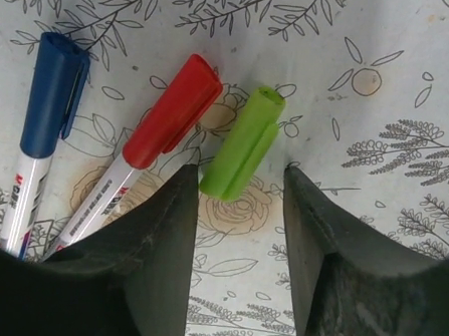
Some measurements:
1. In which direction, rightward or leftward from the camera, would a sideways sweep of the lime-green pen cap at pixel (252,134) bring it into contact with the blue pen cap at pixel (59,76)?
Leftward
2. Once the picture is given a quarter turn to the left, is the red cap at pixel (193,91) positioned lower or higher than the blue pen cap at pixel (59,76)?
Higher
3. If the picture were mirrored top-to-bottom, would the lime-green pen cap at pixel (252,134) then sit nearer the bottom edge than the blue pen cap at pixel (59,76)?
No
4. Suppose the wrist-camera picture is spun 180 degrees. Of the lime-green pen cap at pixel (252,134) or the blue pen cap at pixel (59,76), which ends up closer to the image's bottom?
The blue pen cap
